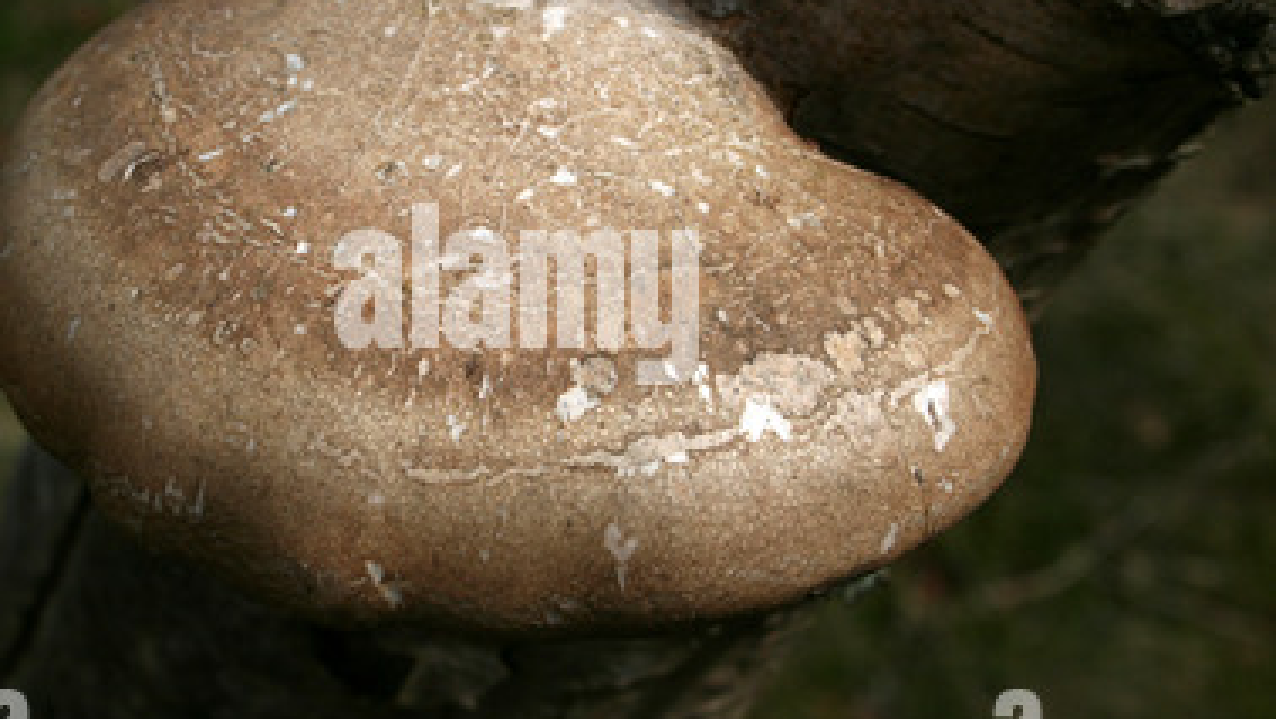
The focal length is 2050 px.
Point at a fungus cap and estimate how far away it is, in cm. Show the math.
Location: (487, 298)
Edges: (1, 197), (1024, 420)
Size in pixels = sqrt((1024 - 1)^2 + (420 - 197)^2) = 1047 px
Physical size ≈ 14.5 cm
Distance from the camera = focal length * physical size / size in pixels = 2050 * 14.5 / 1047 = 28.4 cm
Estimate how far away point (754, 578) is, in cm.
27.9
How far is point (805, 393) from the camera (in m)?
0.281
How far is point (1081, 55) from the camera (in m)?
0.292
